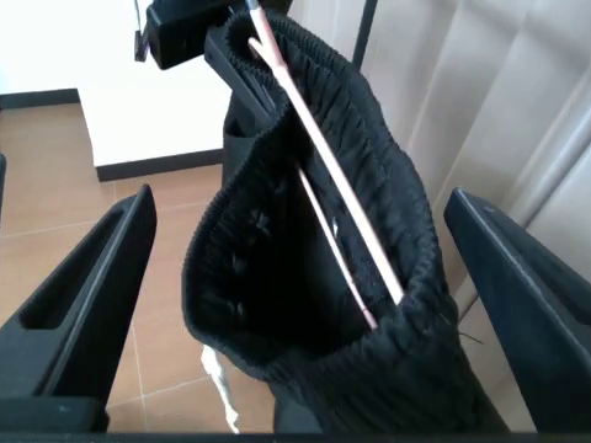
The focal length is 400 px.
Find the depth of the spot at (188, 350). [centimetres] About 123.4cm
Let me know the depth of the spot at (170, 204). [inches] About 65.3in
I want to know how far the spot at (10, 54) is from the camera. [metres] About 1.749m
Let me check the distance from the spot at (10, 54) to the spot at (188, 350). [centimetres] About 164.2cm
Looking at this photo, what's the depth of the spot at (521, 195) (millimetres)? About 745mm
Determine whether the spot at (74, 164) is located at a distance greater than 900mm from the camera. Yes
